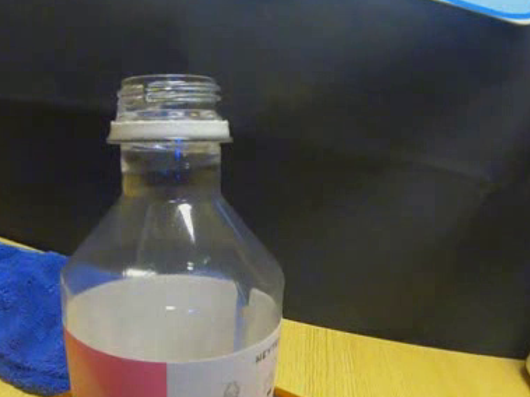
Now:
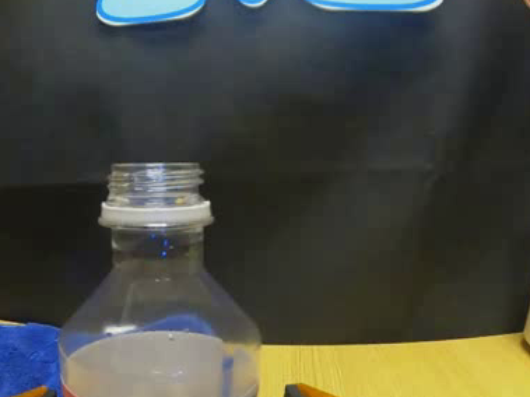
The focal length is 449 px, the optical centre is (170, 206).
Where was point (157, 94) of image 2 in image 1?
[233, 41]
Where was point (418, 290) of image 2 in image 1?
[440, 294]
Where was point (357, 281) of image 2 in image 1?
[385, 272]
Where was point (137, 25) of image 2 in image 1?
out of view
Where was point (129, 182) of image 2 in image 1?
moved
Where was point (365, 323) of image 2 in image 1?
[380, 316]
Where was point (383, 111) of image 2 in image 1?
[456, 109]
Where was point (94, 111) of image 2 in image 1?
[163, 46]
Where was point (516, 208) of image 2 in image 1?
out of view
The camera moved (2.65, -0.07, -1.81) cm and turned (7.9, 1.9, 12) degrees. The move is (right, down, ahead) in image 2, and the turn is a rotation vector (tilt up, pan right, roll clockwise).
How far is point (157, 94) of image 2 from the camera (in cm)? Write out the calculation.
In image 1: (233, 41)
Lens distortion: too large to triangulate
Depth ≈ 42.4 cm
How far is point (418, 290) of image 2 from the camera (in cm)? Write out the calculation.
In image 1: (440, 294)
Lens distortion: too large to triangulate
Depth ≈ 38.2 cm
